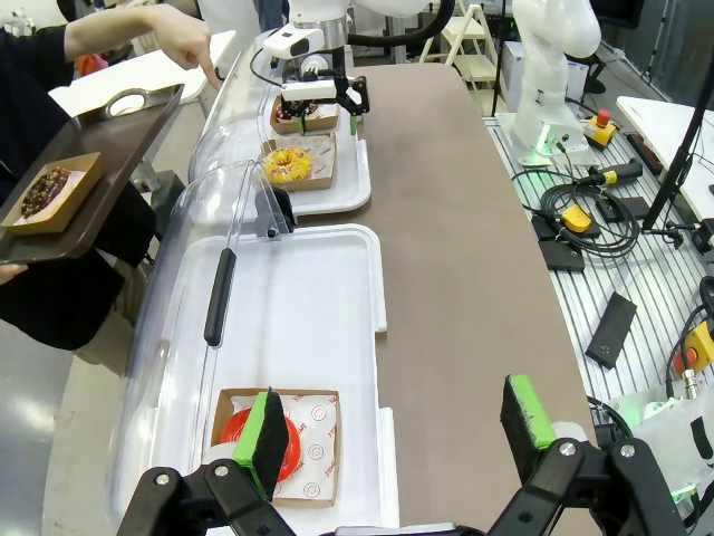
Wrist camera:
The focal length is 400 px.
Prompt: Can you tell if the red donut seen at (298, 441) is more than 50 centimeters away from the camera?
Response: No

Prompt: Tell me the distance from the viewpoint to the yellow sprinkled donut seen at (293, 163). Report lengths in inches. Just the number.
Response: 27.2

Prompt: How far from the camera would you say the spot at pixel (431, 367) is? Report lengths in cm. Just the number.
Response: 48.1

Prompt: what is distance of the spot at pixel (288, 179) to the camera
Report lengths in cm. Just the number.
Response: 66.6

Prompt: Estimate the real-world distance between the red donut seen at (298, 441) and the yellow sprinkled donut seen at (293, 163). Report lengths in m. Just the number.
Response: 0.470

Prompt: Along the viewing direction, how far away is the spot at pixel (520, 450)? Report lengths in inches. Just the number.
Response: 4.2

